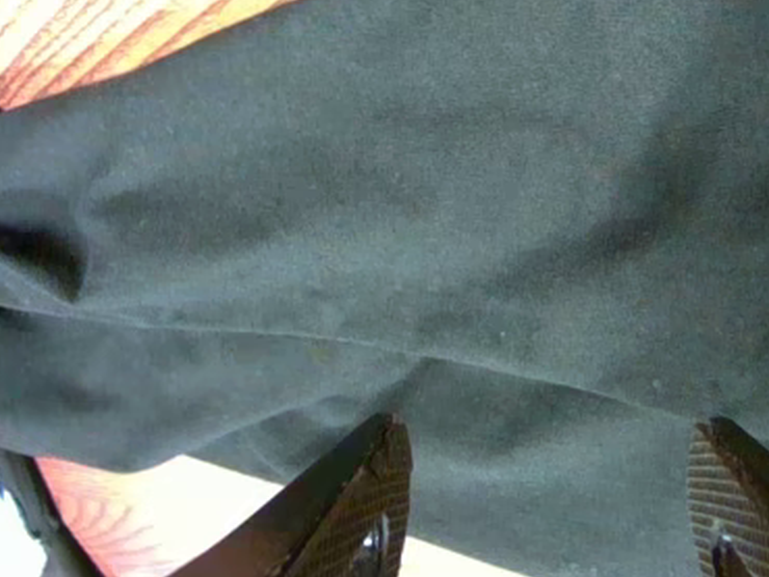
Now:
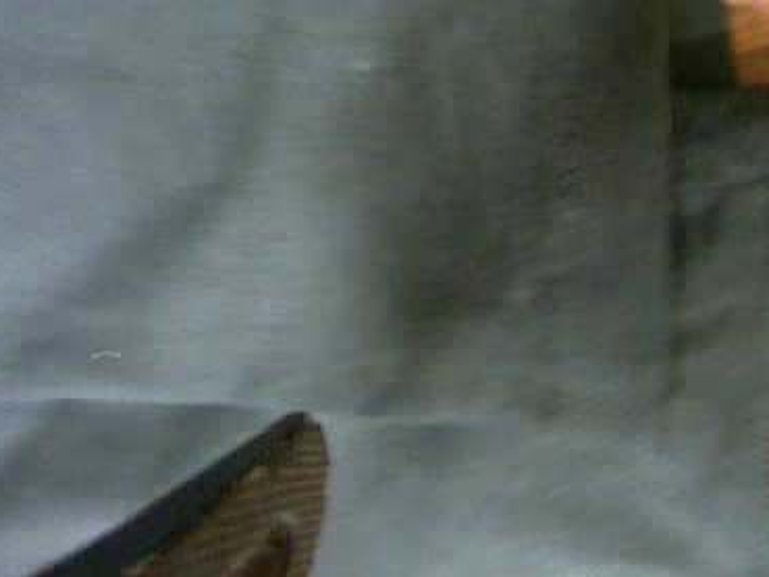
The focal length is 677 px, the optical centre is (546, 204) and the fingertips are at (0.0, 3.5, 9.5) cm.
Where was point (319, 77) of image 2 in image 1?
[758, 153]
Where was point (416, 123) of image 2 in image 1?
out of view
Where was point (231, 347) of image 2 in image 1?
[607, 347]
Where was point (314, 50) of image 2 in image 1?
[759, 133]
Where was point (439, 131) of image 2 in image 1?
out of view
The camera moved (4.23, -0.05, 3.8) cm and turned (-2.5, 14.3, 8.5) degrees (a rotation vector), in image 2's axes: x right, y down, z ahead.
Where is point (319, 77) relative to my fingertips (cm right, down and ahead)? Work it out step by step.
Same point in image 1: (758, 153)
Lens distortion: small
With the camera's turn undone = (758, 153) rotated by (2.5, -14.3, -8.5) degrees = (572, 109)
Parallax in x = 572 − 319 = 253 px
Pixels from centre = 572 − 546 = 26 px
Depth = (focal length × move right − pixels from centre × move ahead) ÷ parallax = (677 × 4.23 − 26 × 3.8) ÷ 253 = (2863.71 − 98.8) ÷ 253 = 2764.91 ÷ 253 = 10.9 cm
Right of the camera = (x − centre x) × depth ÷ focal length = (319 − 546) × 10.9 ÷ 677 = -3.7 cm
Down from the camera = (y − centre y) × depth ÷ focal length = (77 − 204) × 10.9 ÷ 677 = -2.0 cm
Offset = (right, down, depth) − fingertips = (-3.7, -2.0, 10.9) − (0.0, 3.5, 9.5) = (-3.7, -5.5, 1.4) cm
Is that point where the fingertips would close? no
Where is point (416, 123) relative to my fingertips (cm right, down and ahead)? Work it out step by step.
Same point in image 1: out of view, so can't triangulate
Estimated depth ≈ 11.9 cm
Right of the camera = (x − centre x) × depth ÷ focal length = (416 − 546) × 11.9 ÷ 677 = -2.3 cm
Down from the camera = (y − centre y) × depth ÷ focal length = (123 − 204) × 11.9 ÷ 677 = -1.4 cm
Offset = (right, down, depth) − fingertips = (-2.3, -1.4, 11.9) − (0.0, 3.5, 9.5) = (-2.3, -4.9, 2.4) cm
Is that point where the fingertips would close? no
